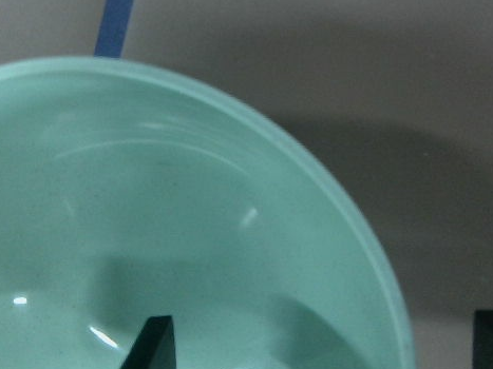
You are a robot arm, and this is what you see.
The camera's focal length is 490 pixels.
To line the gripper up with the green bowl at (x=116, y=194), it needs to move 0.07 m left.
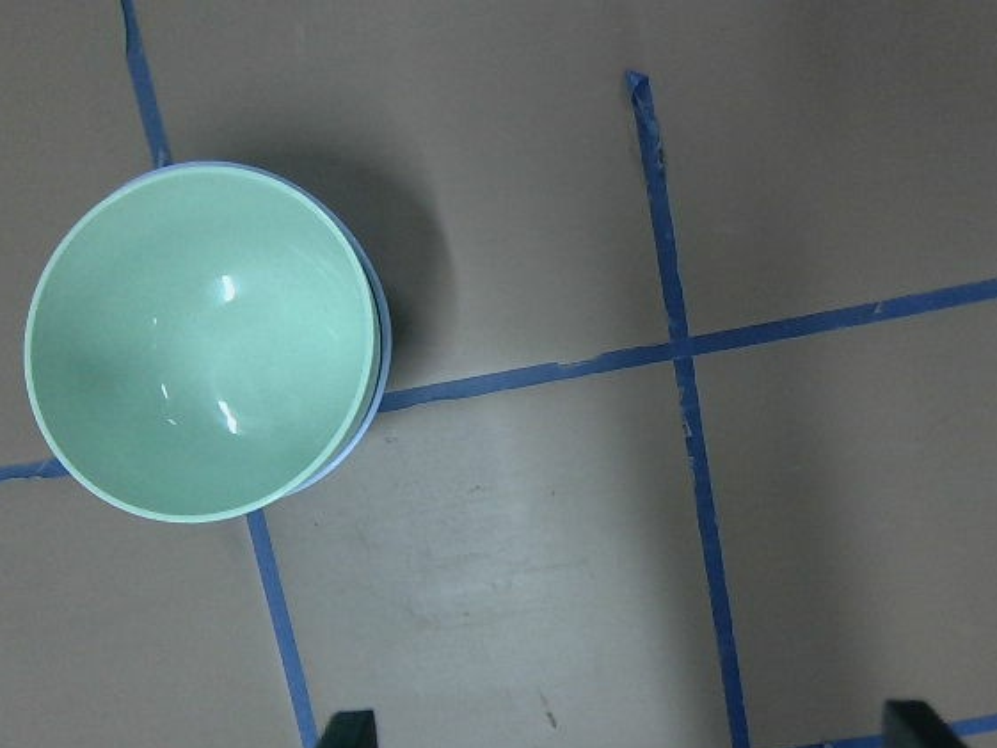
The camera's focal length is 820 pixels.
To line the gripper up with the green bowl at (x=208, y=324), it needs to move 0.19 m left.
